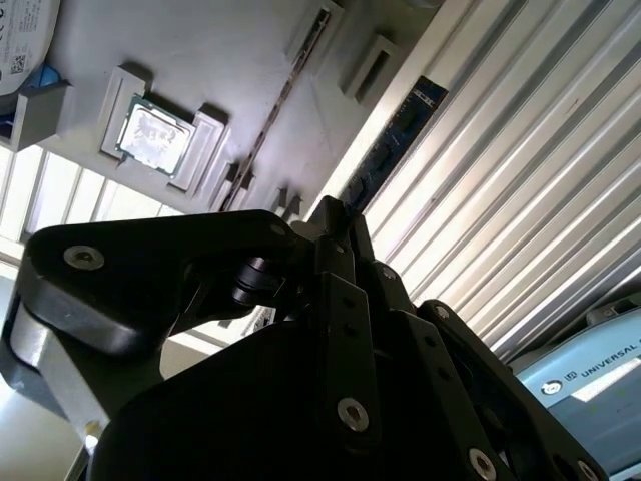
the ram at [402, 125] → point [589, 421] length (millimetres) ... 371
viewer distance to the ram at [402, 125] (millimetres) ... 136
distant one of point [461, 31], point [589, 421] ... point [589, 421]
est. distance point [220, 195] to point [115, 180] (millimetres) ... 75
